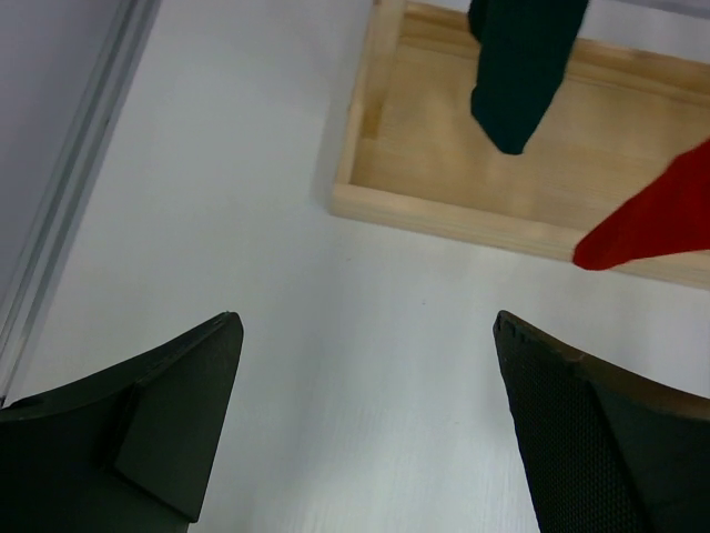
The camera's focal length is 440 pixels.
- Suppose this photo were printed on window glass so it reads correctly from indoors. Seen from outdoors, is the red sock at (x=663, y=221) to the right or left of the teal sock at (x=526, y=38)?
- left
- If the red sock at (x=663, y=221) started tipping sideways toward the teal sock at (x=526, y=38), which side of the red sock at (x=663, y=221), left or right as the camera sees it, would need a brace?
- left
